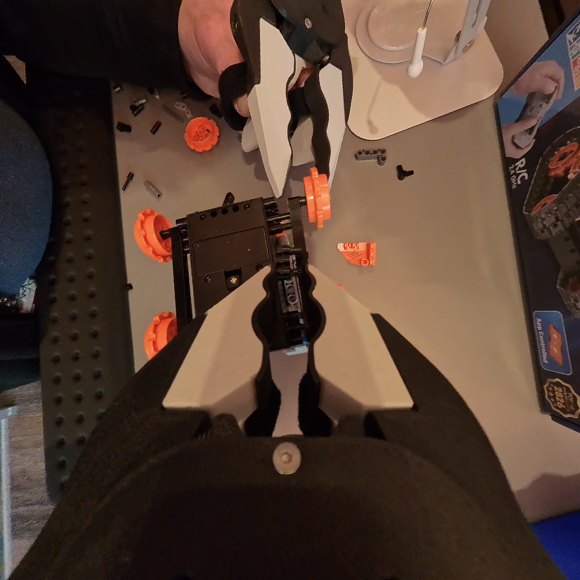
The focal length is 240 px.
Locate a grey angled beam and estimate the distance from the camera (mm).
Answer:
(372,155), 261 mm

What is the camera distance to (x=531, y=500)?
0.733ft

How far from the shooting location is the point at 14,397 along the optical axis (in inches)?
53.22

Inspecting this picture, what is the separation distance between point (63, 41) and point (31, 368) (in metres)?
0.337

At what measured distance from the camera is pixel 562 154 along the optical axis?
0.194m

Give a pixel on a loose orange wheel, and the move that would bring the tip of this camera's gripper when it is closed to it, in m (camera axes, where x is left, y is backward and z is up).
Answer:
(200, 133), offset (0.103, -0.127, 0.164)

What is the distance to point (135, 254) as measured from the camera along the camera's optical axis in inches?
11.26

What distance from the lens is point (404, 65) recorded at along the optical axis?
268 mm

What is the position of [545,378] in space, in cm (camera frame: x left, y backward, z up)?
(-23.1, -22.0, -8.0)

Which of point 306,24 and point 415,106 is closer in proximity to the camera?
point 306,24

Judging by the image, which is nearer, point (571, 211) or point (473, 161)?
point (571, 211)

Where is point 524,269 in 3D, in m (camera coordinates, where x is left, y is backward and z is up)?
(-0.225, -0.233, 0.020)

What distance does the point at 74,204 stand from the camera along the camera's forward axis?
276 millimetres

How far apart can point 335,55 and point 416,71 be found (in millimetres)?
61

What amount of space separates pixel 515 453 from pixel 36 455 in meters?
2.072

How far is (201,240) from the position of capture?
6.57 inches

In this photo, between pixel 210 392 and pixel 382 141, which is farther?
pixel 382 141

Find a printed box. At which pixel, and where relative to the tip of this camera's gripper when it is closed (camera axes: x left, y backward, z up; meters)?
(549, 219), offset (-0.220, -0.055, 0.045)

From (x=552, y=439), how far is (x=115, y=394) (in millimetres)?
428

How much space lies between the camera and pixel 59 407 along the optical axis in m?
0.257

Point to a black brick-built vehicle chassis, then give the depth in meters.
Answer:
[229, 245], 0.163 meters
